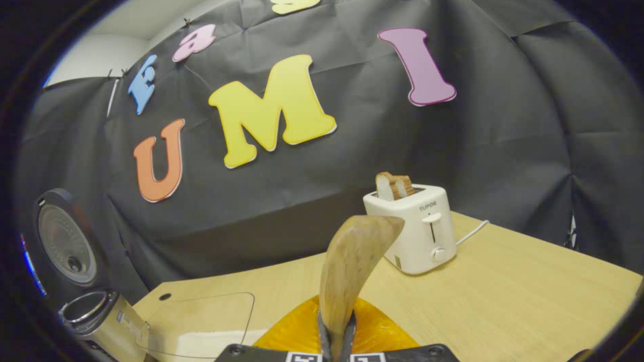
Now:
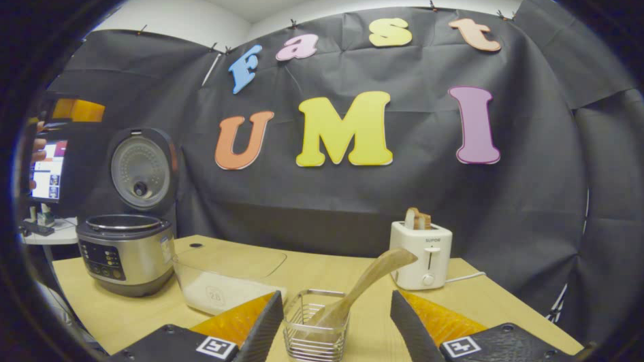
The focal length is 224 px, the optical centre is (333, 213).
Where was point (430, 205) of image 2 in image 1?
[399, 163]
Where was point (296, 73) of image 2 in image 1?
[197, 67]
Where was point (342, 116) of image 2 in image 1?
[260, 94]
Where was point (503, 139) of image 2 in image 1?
[452, 74]
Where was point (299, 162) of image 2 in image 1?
[229, 163]
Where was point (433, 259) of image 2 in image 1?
[436, 228]
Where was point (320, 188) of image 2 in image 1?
[263, 186]
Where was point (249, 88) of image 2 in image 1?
[152, 102]
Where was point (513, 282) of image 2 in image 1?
[518, 220]
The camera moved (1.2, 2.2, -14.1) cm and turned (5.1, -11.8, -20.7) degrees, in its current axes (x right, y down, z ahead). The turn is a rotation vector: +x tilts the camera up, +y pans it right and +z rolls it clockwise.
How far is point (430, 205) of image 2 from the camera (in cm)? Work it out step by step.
In image 1: (399, 163)
Lens distortion: too large to triangulate
Estimated depth ≈ 65.7 cm
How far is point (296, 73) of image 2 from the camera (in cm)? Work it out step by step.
In image 1: (197, 67)
Lens distortion: too large to triangulate
Estimated depth ≈ 82.8 cm
